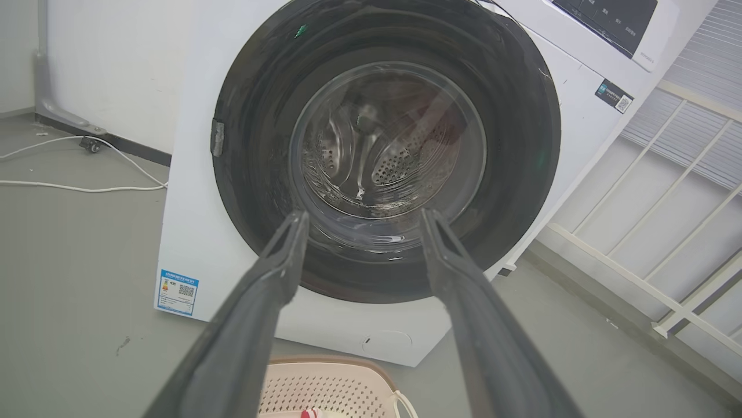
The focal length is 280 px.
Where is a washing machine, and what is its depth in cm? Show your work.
Location: (374, 109)
Edges: (176, 131), (574, 188)
Size in the image = √((574 - 176)² + (188 - 131)²) = 402 px
True size ≈ 63.5 cm
Depth = focal length · true size / size in the image = 280 · 63.5 / 402 = 44.2 cm
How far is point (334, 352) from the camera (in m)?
0.660
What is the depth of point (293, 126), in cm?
41.6
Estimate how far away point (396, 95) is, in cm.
42.6
